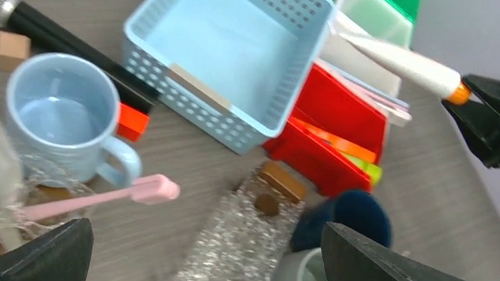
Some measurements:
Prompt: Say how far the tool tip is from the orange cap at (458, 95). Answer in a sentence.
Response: From the end effector fingertips to the orange cap at (458, 95) it is 399 mm.

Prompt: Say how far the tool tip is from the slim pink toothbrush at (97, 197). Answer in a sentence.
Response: From the end effector fingertips to the slim pink toothbrush at (97, 197) it is 168 mm.

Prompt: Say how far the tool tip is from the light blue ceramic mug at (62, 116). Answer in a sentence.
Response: From the end effector fingertips to the light blue ceramic mug at (62, 116) it is 316 mm.

